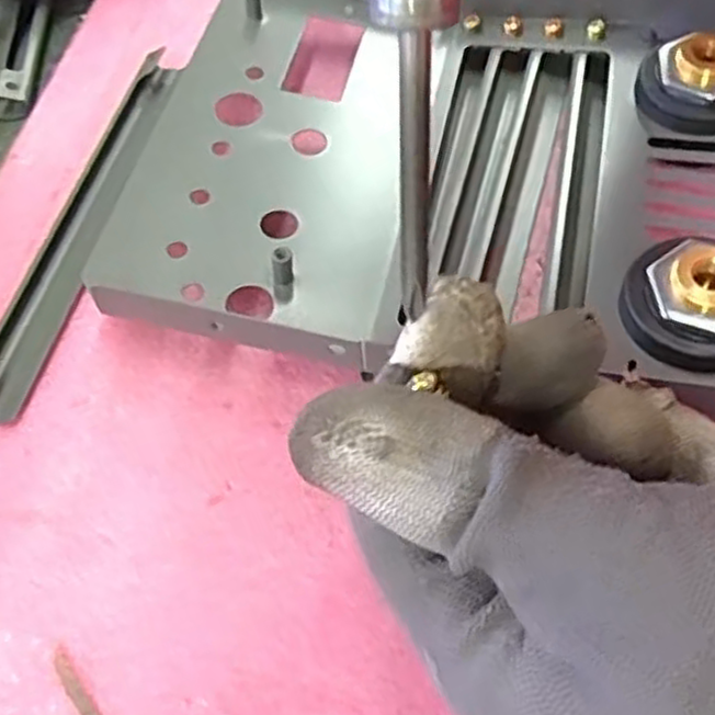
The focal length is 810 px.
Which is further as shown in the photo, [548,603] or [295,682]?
[295,682]

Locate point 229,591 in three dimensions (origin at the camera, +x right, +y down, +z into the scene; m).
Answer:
(-0.031, 0.056, 0.196)

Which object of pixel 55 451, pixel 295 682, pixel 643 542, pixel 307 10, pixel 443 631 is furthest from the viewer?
pixel 307 10

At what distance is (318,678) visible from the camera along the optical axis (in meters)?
0.185

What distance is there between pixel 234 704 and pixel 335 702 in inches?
0.90

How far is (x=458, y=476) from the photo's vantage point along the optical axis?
130 millimetres

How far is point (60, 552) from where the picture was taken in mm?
207

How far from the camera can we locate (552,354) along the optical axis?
152mm

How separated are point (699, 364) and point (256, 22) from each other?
0.185m

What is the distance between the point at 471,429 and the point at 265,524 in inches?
3.46

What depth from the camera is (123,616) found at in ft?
0.647

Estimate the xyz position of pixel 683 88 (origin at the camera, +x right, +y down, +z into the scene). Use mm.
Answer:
(99, -81, 242)

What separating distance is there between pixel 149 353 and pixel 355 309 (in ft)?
0.201

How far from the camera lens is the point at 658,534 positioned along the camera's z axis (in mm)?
118

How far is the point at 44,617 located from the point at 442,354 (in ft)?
0.401

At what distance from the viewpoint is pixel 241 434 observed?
8.68 inches

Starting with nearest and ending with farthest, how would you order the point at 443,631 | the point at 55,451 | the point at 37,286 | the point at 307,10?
the point at 443,631, the point at 55,451, the point at 37,286, the point at 307,10

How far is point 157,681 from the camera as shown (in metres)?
0.188

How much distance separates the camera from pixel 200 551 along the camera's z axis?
0.203m

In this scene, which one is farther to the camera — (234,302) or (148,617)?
(234,302)

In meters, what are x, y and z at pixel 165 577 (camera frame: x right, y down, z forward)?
(-0.047, 0.054, 0.201)

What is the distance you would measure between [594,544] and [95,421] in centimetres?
15.2

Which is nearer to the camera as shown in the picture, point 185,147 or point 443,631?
point 443,631
